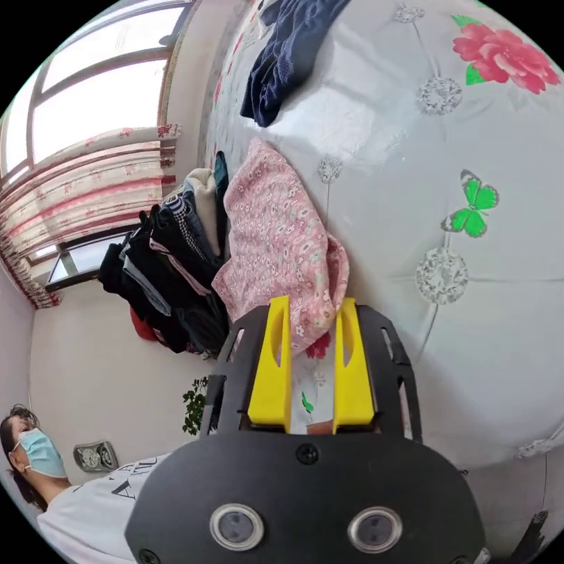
Is the gap between the camera and the surface at (420, 284) smaller than 0.06 m? Write 1 for yes and 0 for no.
=> 0
Tell me whether the surface at (418, 189) is closer to the camera than the surface at (164, 408). Write 1 for yes and 0 for no.
=> 1
Depth check: which is nearer the camera, the surface at (158, 247) or the surface at (371, 206)?
=> surface at (371, 206)
From the camera's point of view, is the surface at (456, 329) more than 0.06 m away? Write 1 for yes and 0 for no.
=> 1
Give me the depth of the surface at (391, 242). Measure in m. Number only.
=> 0.112
Between the surface at (164, 408) and the surface at (456, 329), what's the distance (m)? Number only.
=> 1.856
